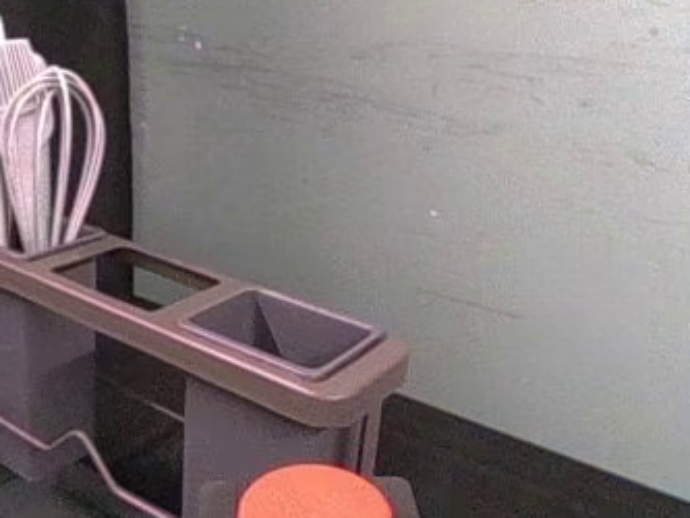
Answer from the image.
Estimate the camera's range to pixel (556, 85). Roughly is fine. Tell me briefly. By my estimate, pixel (556, 85) is 78 cm from the camera.
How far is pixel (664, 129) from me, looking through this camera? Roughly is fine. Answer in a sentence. In this image, the depth of pixel (664, 129) is roughly 75 cm.
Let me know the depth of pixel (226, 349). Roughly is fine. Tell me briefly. Pixel (226, 349) has a depth from the camera of 29 cm.
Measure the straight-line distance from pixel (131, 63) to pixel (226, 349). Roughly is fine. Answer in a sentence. Pixel (226, 349) lies at a distance from pixel (131, 63) of about 81 cm.
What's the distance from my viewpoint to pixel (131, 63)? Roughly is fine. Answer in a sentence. The estimated depth of pixel (131, 63) from the camera is 101 cm.
